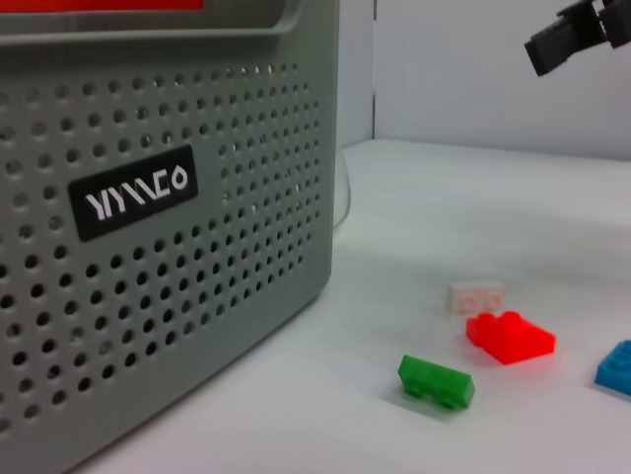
How far does the surface at (x=377, y=103) lie from the point of view of this shot? Use centimeters.
87.2

how much further back is the surface at (x=385, y=158) compared to the surface at (x=23, y=252)
Use centimeters.
56.7

how far is it the surface at (x=388, y=235) to the surface at (x=23, y=252)
Use centimeters.
33.2

Determine whether the surface at (x=365, y=123) or the surface at (x=621, y=198) is closer to the camera.
surface at (x=621, y=198)

Need the closer of the surface at (x=388, y=235) and the surface at (x=514, y=381) to the camera.
surface at (x=514, y=381)

Measure the surface at (x=385, y=158) to the surface at (x=621, y=198), straight line. Use centimeters.
28.2

